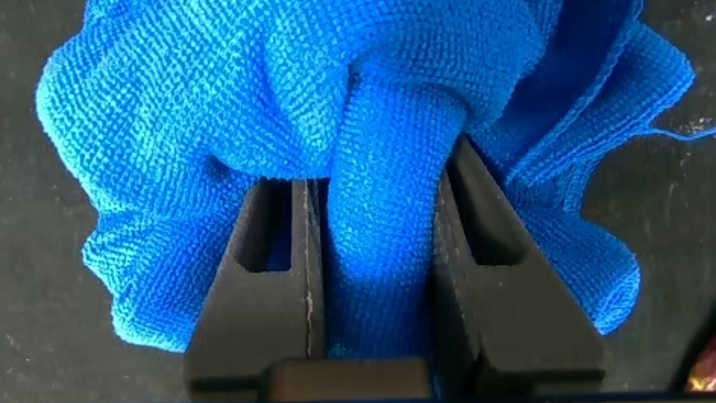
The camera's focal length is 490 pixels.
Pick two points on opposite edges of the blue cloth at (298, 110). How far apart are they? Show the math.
Physical size ≈ 12.3 cm
Edge pixels: (37, 110), (665, 110)
Size in the image = 665 - 37 = 628 px
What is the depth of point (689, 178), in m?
0.128
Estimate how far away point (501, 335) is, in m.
0.067
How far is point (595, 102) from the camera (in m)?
0.102
